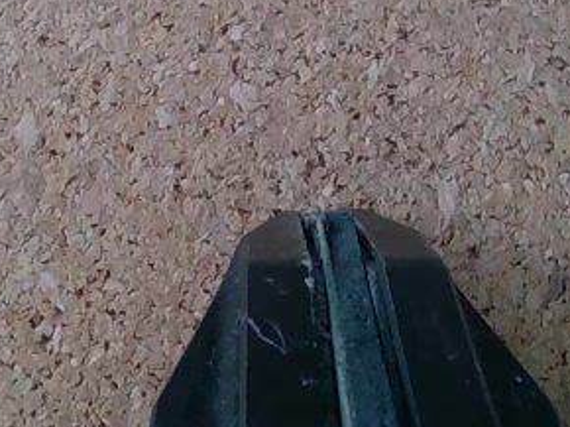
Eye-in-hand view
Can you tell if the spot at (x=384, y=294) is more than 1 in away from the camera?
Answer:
Yes.
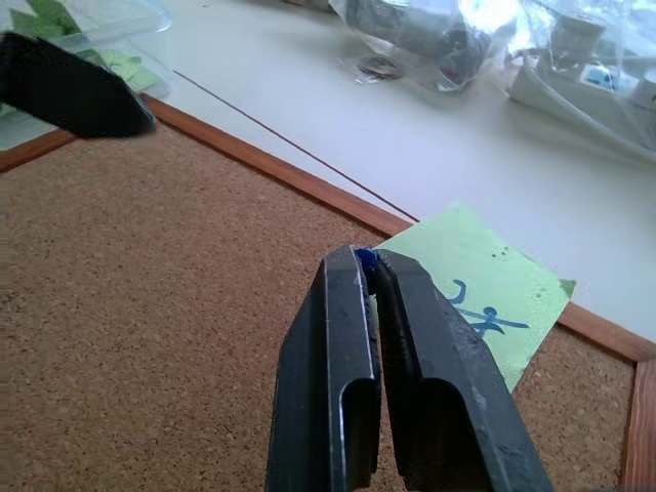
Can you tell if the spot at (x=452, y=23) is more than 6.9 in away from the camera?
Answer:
Yes.
